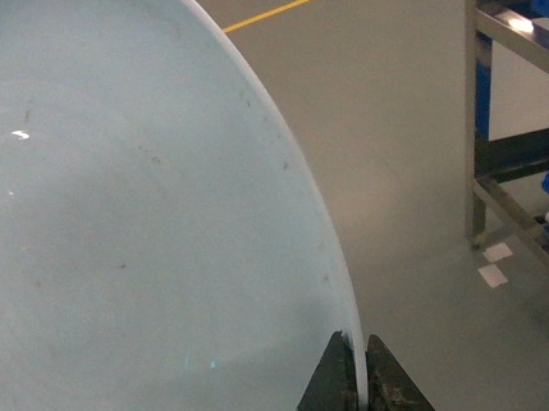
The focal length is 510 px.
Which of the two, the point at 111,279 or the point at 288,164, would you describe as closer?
the point at 288,164

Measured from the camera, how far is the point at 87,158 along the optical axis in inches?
4.90

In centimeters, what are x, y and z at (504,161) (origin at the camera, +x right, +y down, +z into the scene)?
(54.8, -10.3, 119.5)

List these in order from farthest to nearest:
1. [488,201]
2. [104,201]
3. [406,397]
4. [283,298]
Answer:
1. [488,201]
2. [104,201]
3. [283,298]
4. [406,397]

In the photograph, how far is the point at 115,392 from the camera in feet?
0.46

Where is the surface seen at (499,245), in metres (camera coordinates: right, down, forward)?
(0.614, 0.109, 1.359)

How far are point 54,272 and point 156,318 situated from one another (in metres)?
0.03

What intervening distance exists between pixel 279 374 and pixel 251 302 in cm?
1.6

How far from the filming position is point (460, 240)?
55.51 inches

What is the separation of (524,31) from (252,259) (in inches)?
34.71

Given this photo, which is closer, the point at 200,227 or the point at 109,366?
the point at 200,227

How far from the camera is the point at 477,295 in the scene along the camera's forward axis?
1.27 m

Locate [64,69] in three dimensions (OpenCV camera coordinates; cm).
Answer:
(-4.8, -3.1, 12.2)

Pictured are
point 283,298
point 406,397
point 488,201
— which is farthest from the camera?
point 488,201

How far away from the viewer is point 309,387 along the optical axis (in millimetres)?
79

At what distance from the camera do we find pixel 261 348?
0.11 m

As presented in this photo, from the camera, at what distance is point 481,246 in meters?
1.37

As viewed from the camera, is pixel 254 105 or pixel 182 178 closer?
pixel 254 105

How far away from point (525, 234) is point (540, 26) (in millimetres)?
411

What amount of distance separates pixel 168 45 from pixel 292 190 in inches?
1.46

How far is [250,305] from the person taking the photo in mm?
105

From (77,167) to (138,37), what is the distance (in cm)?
3.9

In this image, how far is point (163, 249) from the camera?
0.12 meters
